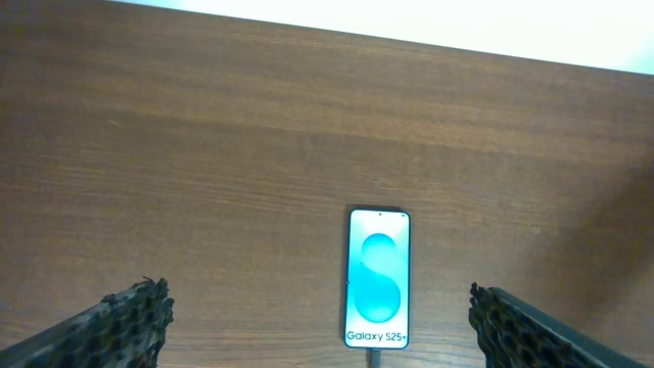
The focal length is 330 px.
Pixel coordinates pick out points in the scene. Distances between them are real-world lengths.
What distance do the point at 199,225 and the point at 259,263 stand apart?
83mm

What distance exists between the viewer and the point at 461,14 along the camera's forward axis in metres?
0.415

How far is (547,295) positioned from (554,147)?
202 mm

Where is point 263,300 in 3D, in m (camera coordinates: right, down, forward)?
(-0.074, 0.133, 0.381)

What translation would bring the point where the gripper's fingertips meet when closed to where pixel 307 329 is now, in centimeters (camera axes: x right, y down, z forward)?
(-2.3, 13.3, 28.5)

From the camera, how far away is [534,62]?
1.588 ft

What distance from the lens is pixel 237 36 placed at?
1.440 feet

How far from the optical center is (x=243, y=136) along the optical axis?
41.5 centimetres

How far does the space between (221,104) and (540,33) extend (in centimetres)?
42.8

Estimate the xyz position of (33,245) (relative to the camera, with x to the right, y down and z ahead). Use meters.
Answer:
(-0.327, 0.068, 0.365)

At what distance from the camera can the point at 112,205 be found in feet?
1.254

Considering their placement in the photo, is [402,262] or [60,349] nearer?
[60,349]

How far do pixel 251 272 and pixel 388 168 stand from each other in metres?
0.212

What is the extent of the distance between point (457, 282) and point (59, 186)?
48.6cm

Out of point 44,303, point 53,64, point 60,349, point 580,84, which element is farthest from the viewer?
point 580,84

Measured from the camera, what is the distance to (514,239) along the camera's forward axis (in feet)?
1.406

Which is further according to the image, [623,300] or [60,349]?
[623,300]

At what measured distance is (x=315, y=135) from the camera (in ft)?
1.396

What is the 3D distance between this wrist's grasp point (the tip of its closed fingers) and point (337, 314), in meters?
0.315

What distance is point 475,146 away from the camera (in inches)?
17.62

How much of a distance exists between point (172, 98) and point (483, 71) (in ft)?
1.396

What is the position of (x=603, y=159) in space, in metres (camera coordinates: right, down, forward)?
(0.391, -0.035, 0.466)

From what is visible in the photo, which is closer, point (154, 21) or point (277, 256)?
point (277, 256)

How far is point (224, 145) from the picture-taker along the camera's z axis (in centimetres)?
41.0

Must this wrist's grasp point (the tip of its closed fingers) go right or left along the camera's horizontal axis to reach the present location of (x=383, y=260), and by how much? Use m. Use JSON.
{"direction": "right", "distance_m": 0.067}

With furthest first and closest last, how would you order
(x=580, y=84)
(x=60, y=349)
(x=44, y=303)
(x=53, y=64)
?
(x=580, y=84), (x=53, y=64), (x=44, y=303), (x=60, y=349)

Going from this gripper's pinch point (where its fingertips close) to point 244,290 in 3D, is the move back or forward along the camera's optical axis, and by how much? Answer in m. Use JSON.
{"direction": "forward", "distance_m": 0.285}
